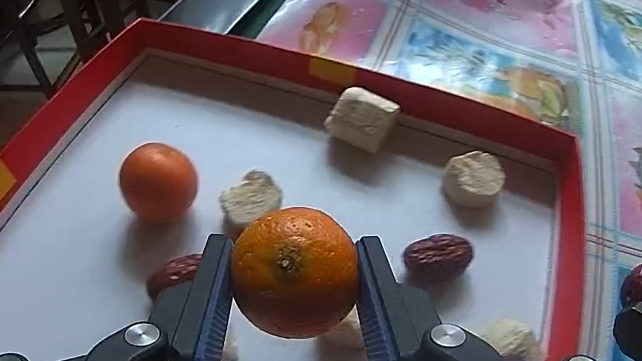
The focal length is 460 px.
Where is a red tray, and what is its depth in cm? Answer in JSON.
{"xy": [569, 250], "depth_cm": 16.9}
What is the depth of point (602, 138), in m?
0.238
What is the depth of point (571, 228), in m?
0.175
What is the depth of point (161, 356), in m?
0.075
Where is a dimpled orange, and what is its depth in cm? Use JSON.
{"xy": [293, 281], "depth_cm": 9.9}
